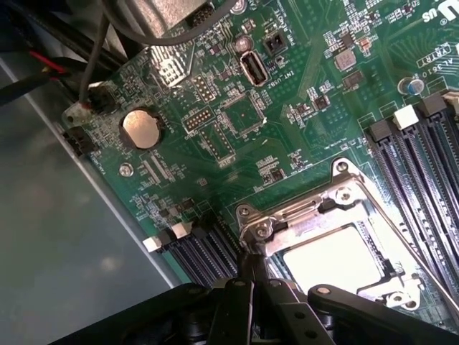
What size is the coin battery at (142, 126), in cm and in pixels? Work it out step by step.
Actual span ≈ 2.0 cm
Opposite edges: (132, 111), (155, 144)
Span in the image = sqrt((155 - 132)^2 + (144 - 111)^2) = 40 px
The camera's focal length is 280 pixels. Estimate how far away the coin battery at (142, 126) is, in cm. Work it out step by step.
Distance = focal length * actual span / span in the image = 280 * 2.0 / 40 = 14.0 cm
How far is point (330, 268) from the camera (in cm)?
15.3
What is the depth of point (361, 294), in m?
0.16
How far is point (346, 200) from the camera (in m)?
0.14
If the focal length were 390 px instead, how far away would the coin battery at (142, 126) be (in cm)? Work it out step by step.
Distance = focal length * actual span / span in the image = 390 * 2.0 / 40 = 19.5 cm
